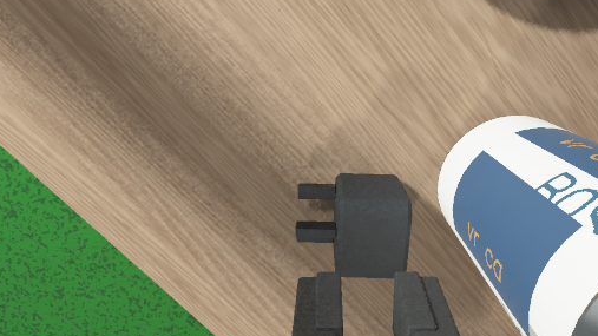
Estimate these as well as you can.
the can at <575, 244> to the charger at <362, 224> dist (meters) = 0.081
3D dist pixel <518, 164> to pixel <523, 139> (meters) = 0.019
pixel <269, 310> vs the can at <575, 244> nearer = can at <575, 244>
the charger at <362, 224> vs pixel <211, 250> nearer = charger at <362, 224>
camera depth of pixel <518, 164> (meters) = 0.151
